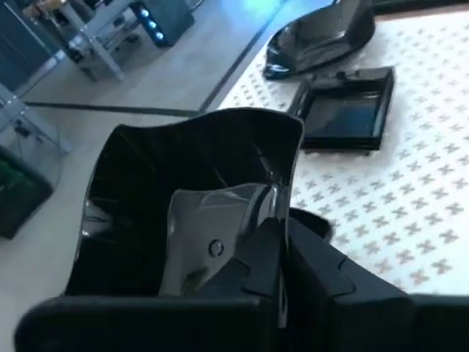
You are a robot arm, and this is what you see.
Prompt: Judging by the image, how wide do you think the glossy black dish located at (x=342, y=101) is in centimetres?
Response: Approximately 6.4 centimetres

